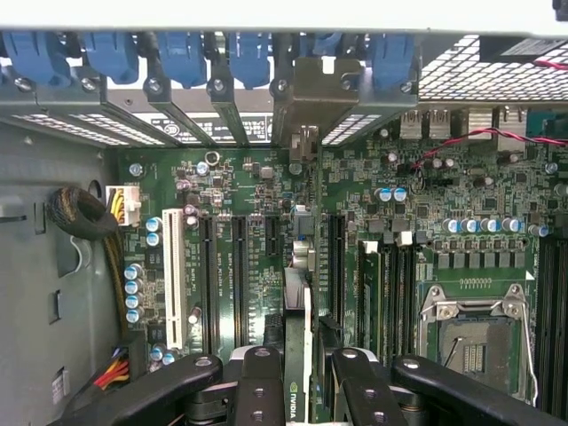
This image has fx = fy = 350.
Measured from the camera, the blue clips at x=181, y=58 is 3.8 in away.
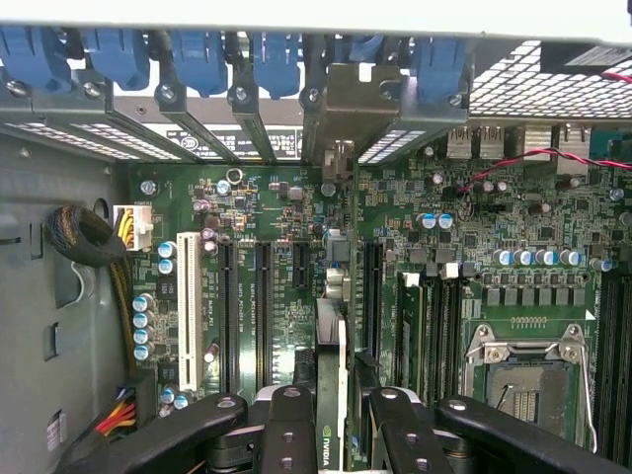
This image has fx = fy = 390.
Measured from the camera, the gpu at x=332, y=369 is 5.2 in away.
